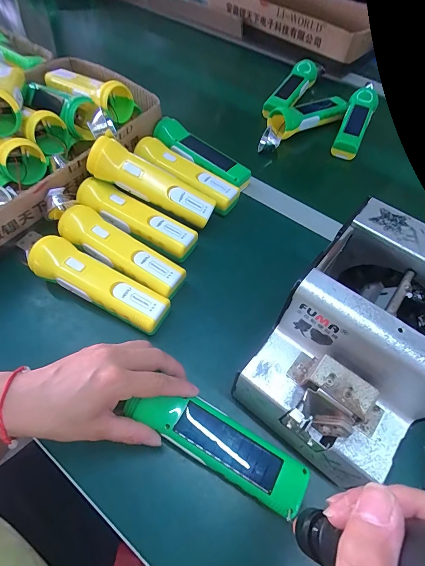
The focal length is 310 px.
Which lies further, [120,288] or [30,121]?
[30,121]

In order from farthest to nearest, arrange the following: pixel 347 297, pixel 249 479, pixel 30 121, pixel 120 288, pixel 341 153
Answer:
pixel 341 153, pixel 30 121, pixel 120 288, pixel 249 479, pixel 347 297

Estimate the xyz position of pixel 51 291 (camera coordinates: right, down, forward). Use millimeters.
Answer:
(-190, 11, 372)

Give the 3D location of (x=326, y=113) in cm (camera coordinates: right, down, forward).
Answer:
(21.0, -31.0, 57.6)

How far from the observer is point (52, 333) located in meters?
0.358

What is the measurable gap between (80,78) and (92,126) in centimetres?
15.7

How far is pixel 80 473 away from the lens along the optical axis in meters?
0.282

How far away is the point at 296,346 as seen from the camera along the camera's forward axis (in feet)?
0.869

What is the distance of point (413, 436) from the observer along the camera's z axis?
232mm

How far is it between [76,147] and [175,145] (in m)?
0.144

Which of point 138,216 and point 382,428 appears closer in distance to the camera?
point 382,428

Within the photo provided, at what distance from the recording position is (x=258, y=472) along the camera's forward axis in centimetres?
25.6

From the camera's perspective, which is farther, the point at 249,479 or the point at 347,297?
the point at 249,479

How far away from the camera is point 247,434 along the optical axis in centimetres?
27.1

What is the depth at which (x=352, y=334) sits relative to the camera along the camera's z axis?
0.215 meters

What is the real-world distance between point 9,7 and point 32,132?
1.458 m

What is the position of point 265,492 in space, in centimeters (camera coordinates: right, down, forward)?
(4.2, 16.6, 25.0)

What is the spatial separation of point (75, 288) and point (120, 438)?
0.169m

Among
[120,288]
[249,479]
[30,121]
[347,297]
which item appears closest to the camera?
[347,297]

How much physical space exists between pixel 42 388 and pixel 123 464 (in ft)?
0.378

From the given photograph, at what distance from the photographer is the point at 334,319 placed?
0.714ft

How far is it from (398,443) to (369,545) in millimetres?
134

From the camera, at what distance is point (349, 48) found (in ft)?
2.120
